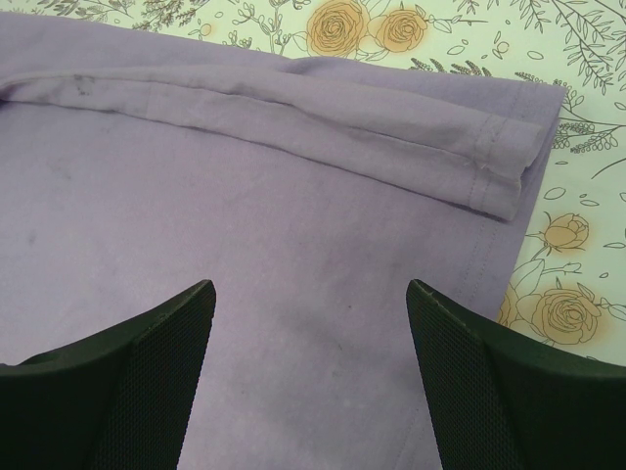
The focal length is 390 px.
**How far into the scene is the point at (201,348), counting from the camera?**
5.3 in

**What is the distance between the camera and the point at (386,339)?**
8.0 in

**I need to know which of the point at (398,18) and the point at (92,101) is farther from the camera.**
the point at (92,101)

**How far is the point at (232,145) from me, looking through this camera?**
9.8 in

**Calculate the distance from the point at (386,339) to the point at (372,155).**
3.9 in

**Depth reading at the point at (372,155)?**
8.2 in

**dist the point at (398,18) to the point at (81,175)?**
9.7 in

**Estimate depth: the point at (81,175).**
11.3 in

